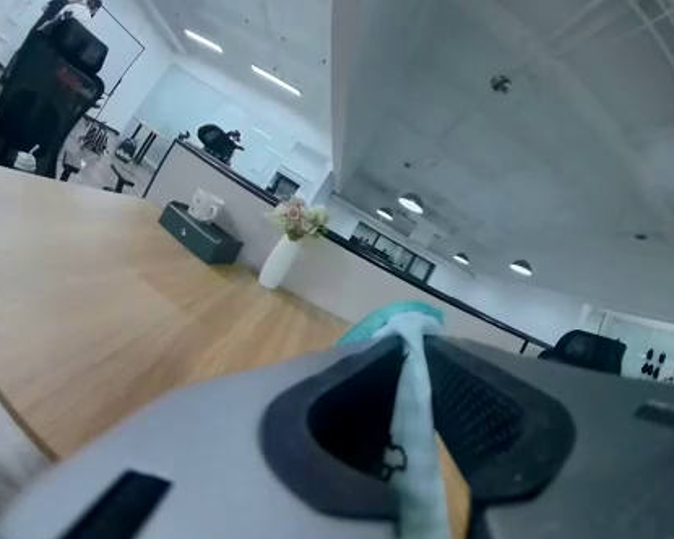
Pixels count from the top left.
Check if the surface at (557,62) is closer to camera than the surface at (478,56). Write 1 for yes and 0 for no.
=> 1
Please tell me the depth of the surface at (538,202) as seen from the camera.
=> 10.6 feet
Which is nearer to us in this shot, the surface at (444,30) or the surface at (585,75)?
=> The surface at (585,75)
